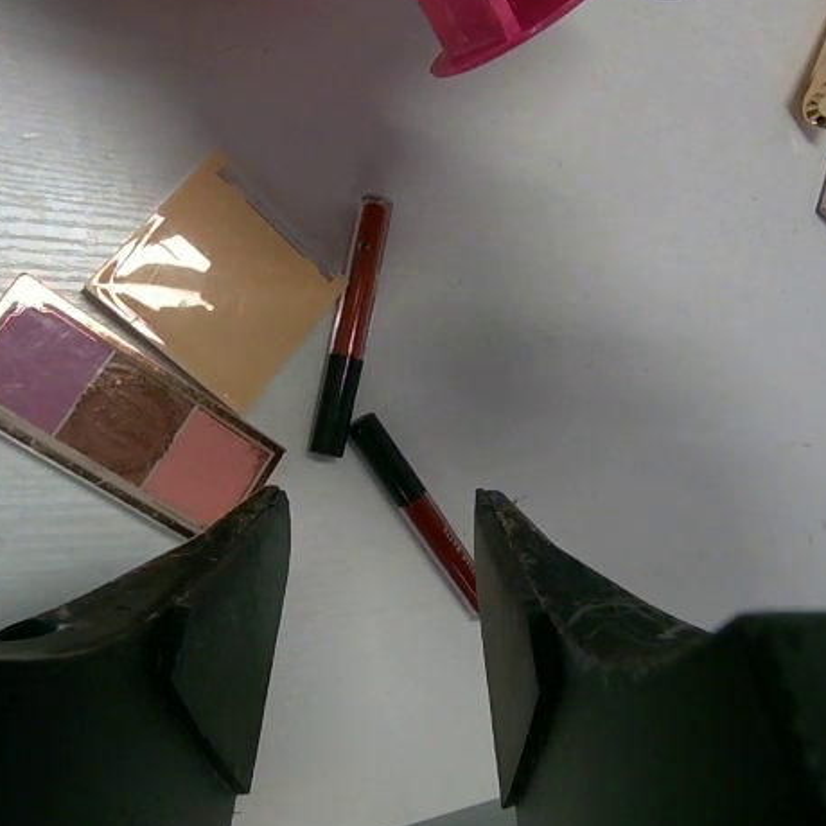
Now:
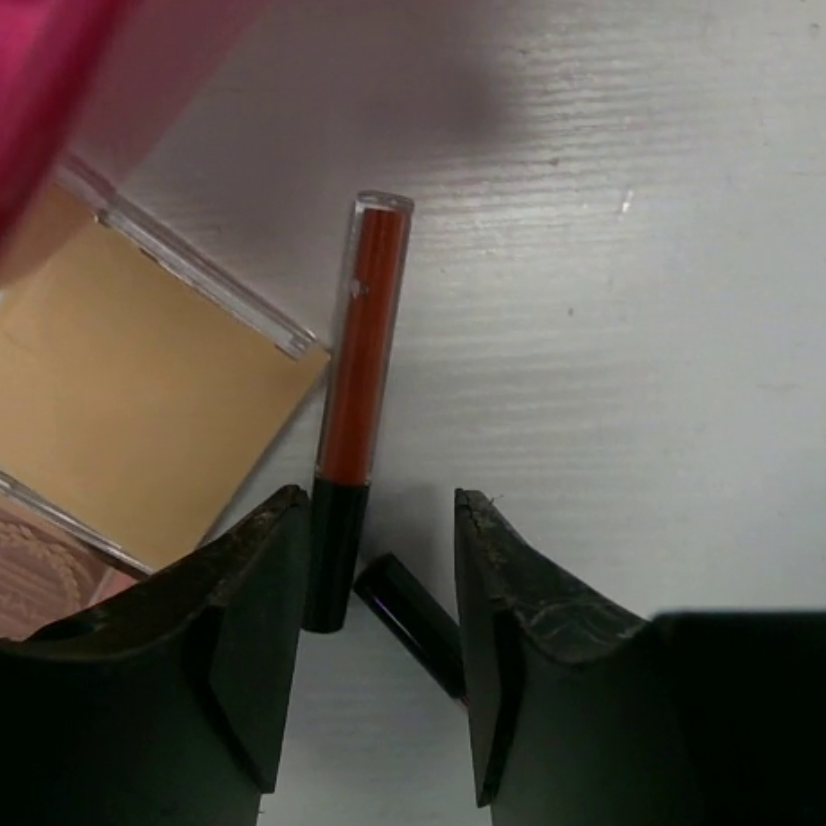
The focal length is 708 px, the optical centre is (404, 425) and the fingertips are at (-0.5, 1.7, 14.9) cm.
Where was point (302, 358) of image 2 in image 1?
[332, 280]
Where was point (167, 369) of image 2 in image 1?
[254, 274]
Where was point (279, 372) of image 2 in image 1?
[318, 286]
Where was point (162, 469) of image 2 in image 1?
[244, 337]
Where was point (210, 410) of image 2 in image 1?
[277, 303]
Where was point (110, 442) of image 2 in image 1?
[213, 316]
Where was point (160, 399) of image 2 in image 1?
[249, 297]
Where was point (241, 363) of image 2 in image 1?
[296, 279]
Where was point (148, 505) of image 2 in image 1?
[231, 361]
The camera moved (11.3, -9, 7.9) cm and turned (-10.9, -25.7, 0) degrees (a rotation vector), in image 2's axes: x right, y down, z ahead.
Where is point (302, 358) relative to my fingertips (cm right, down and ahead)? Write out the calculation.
In image 1: (332, 280)
Lens distortion: small
Without the rotation = (332, 280) rotated by (10.9, 25.7, 0) degrees = (667, 116)
Disparity in x = 667 - 302 = 365 px
Pixels from centre = 667 - 404 = 263 px
Depth = (focal length · move right - pixels from centre · move ahead) / disparity = (708 · 11.3 - 263 · 7.9) / 365 = (8000.4 - 2077.7) / 365 = 5922.7 / 365 = 16.2 cm
Right of the camera = (x - centre x) · depth / focal length = (302 - 404) · 16.2 / 708 = -2.3 cm
Down from the camera = (y - centre y) · depth / focal length = (358 - 425) · 16.2 / 708 = -1.5 cm
Offset = (right, down, depth) - fingertips = (-2.3, -1.5, 16.2) - (-0.5, 1.7, 14.9) = (-1.8, -3.2, 1.3) cm
If I closed now, would that point be between the fingertips? no
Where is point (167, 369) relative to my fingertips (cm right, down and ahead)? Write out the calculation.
In image 1: (254, 274)
Lens distortion: small
Without the rotation = (254, 274) rotated by (10.9, 25.7, 0) degrees = (579, 122)
Disparity in x = 579 - 167 = 412 px
Pixels from centre = 579 - 404 = 175 px
Depth = (focal length · move right - pixels from centre · move ahead) / disparity = (708 · 11.3 - 175 · 7.9) / 412 = (8000.4 - 1382.5) / 412 = 6617.9 / 412 = 16.1 cm
Right of the camera = (x - centre x) · depth / focal length = (167 - 404) · 16.1 / 708 = -5.4 cm
Down from the camera = (y - centre y) · depth / focal length = (369 - 425) · 16.1 / 708 = -1.3 cm
Offset = (right, down, depth) - fingertips = (-5.4, -1.3, 16.1) - (-0.5, 1.7, 14.9) = (-4.9, -3.0, 1.2) cm
If I closed now, would that point be between the fingertips? no
